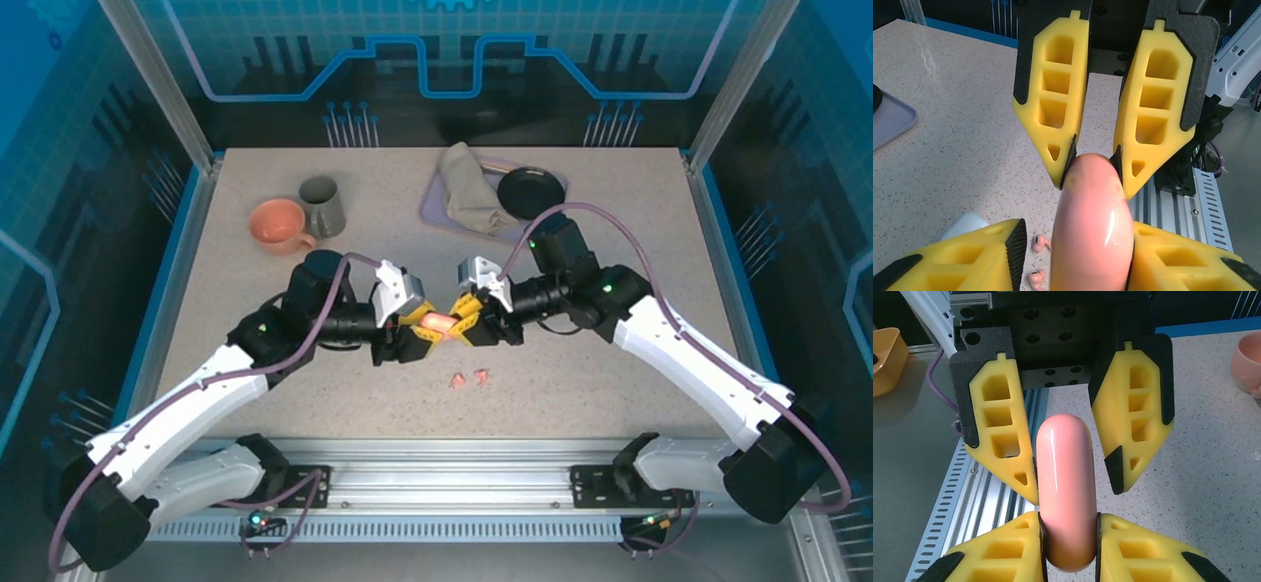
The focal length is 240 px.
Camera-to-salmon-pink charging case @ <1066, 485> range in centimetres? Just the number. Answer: 7.9
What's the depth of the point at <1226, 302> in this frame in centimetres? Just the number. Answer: 60.4
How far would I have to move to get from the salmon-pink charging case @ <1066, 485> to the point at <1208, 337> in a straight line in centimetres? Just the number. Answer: 66.7
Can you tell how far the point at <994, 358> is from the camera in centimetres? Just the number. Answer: 9.3
